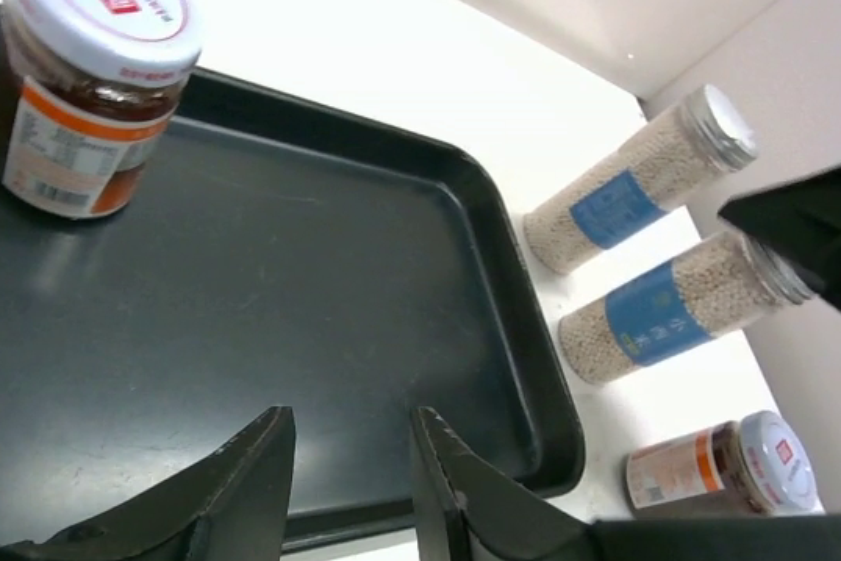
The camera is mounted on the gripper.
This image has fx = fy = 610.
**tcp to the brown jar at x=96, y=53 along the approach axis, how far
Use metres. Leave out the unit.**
0.106

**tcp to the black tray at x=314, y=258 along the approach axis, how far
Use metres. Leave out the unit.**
0.168

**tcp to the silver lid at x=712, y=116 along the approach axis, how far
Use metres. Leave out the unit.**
0.255

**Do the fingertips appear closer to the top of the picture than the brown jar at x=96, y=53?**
Nope.

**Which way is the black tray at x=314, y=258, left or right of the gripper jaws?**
left

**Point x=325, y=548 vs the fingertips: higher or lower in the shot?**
Lower.

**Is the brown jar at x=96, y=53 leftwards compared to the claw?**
Yep.

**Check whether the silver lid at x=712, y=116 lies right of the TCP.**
Yep.

